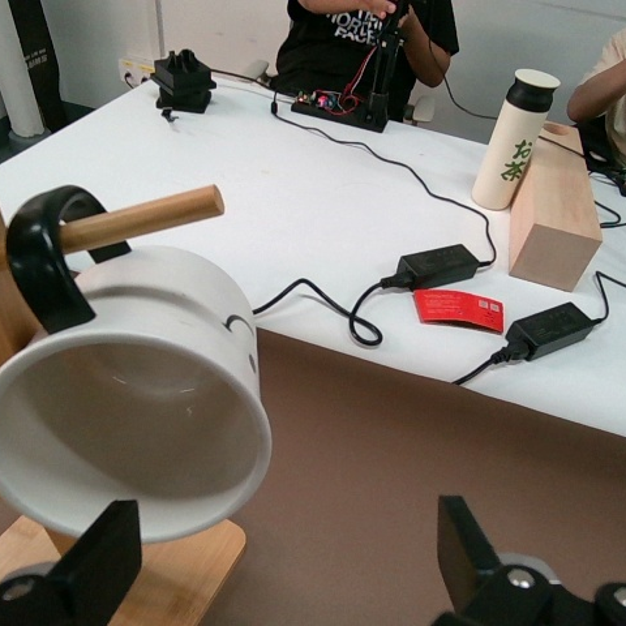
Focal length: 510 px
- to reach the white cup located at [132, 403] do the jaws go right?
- no
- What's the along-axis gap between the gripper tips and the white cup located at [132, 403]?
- 2.7 in
